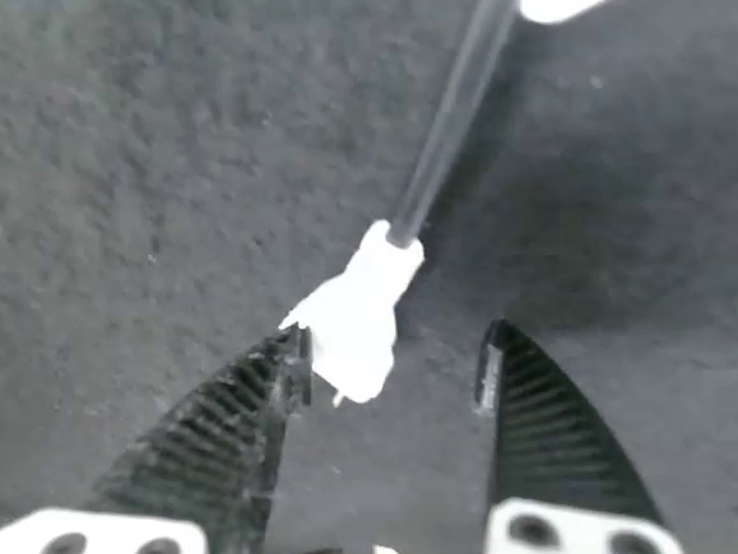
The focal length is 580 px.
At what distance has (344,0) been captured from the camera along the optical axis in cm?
8.9

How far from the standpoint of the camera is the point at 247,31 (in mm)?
93

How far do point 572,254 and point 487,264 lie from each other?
17mm

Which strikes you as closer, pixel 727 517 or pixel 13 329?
pixel 13 329

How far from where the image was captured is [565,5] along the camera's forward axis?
0.238ft

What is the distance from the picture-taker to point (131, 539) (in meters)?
0.075

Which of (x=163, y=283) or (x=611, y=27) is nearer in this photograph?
(x=611, y=27)

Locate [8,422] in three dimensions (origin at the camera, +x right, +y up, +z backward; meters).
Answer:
(-0.110, -0.044, -0.175)

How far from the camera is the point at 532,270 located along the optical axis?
12.1cm

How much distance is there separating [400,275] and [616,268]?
0.043 meters

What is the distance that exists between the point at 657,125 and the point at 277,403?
8.4 cm

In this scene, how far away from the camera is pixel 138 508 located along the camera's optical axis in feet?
0.268

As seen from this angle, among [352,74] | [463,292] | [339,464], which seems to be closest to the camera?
[352,74]

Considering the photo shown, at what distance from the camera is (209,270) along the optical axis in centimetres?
12.8

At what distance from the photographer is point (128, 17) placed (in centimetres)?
9.3

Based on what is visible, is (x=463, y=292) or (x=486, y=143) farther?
(x=463, y=292)

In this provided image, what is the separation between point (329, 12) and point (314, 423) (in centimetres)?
11.0

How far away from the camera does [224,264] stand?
0.413 feet

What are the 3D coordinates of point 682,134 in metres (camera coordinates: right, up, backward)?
(0.053, 0.024, -0.099)

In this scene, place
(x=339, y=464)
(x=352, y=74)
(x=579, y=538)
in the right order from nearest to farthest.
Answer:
(x=579, y=538) → (x=352, y=74) → (x=339, y=464)

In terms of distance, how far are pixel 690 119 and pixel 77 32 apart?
10.3 cm

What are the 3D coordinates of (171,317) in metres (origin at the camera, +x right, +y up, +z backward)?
(-0.048, -0.010, -0.139)

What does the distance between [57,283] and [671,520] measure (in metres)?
0.186
